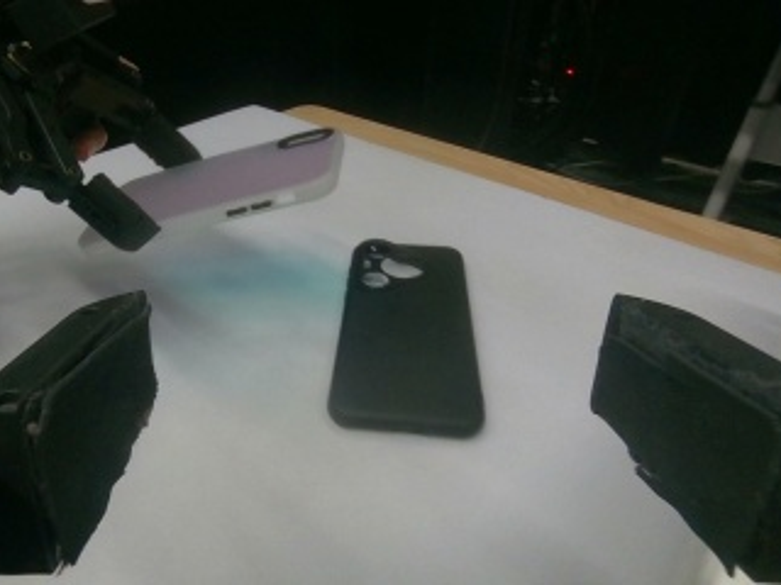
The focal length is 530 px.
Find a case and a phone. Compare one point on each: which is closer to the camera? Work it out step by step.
Case: pixel (401, 335), depth ≈ 30.3 cm
Phone: pixel (230, 188), depth ≈ 27.1 cm
Comparison: 27.1 < 30.3
Closer to the camera: phone
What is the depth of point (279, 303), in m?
0.347
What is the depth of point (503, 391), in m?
0.279
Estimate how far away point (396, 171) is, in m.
0.507
